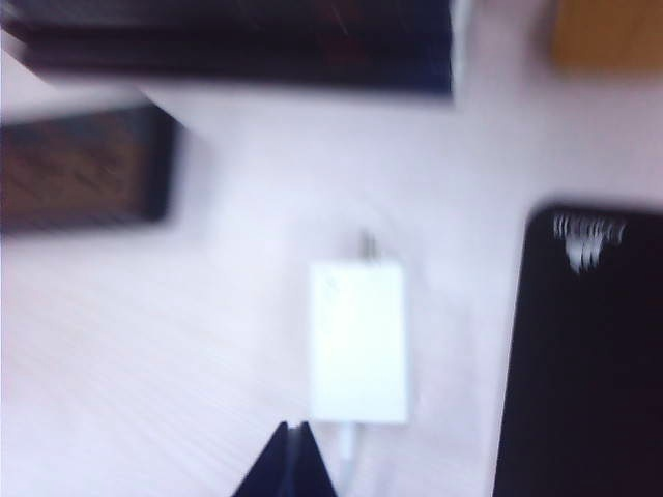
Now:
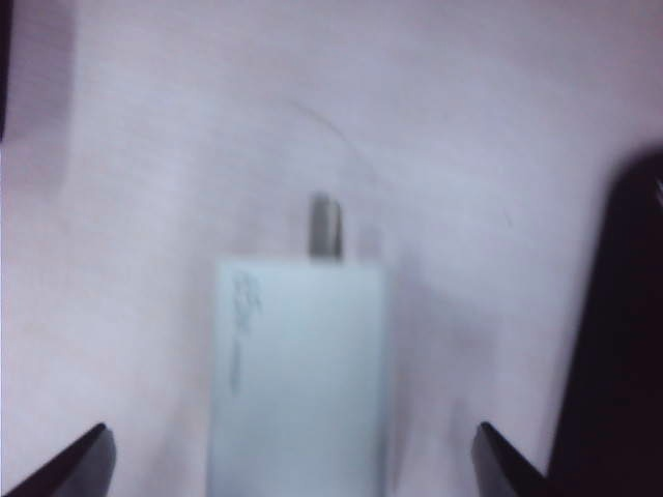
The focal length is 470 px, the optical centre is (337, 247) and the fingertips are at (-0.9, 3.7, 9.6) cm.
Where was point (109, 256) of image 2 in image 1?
[240, 280]
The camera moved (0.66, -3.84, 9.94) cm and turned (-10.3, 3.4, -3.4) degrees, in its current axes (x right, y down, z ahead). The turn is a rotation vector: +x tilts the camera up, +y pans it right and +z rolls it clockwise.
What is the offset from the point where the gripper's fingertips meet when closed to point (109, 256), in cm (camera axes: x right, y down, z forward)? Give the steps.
Same point in image 1: (240, 280)
Lens distortion: small
Corrected for the turn = (240, 280) rotated by (10.3, -3.4, 3.4) degrees = (211, 188)
Shift in x = 211 - 109 = 102 px
Pixels from centre = 211 - 337 = -126 px
Depth = (focal length * move right - pixels from centre * move ahead) / shift = (470 * 0.66 - (-126) * 9.94) / 102 = (310.2 - (-1252.44)) / 102 = 1562.64 / 102 = 15.3 cm
Right of the camera = (x - centre x) * depth / focal length = (109 - 337) * 15.3 / 470 = -7.4 cm
Down from the camera = (y - centre y) * depth / focal length = (256 - 247) * 15.3 / 470 = 0.3 cm
From the fingertips = (right, down, depth) - fingertips = (-7.4, 0.3, 15.3) - (-0.9, 3.7, 9.6) = (-6.5, -3.4, 5.7) cm
If I closed now, would that point be between the fingertips? no
